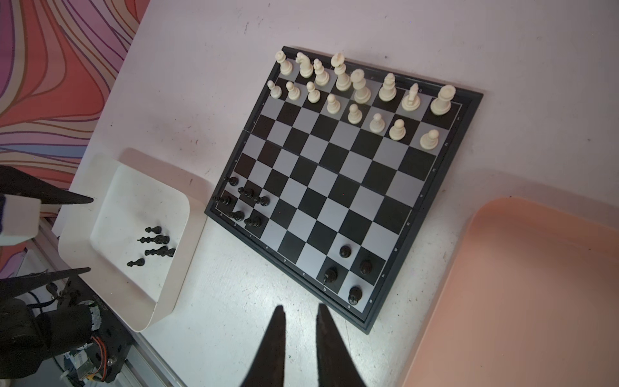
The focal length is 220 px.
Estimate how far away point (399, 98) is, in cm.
24.1
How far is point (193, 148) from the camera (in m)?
0.368
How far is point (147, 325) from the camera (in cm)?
29.0
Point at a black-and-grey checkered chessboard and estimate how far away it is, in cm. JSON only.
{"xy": [334, 187], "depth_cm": 24.9}
